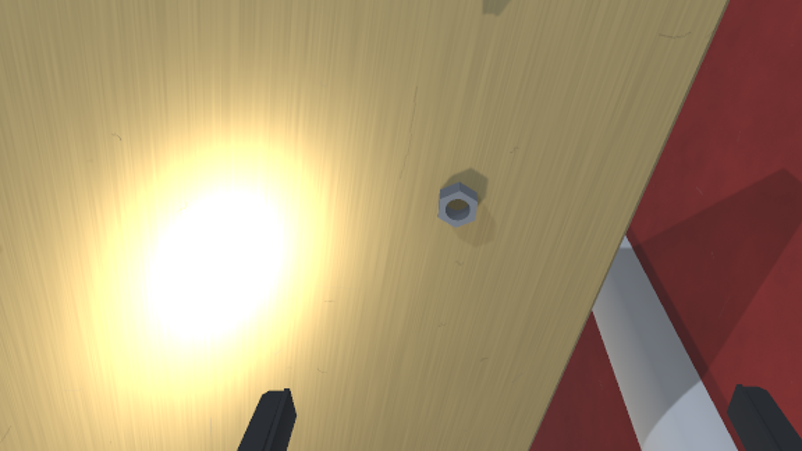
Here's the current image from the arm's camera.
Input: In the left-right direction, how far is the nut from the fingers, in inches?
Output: left 0.3 inches
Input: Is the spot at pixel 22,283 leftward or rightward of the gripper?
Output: left
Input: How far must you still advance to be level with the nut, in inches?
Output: 3.2 inches
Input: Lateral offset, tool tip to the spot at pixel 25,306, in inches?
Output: left 7.1 inches
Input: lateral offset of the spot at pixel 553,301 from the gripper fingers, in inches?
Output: right 1.1 inches
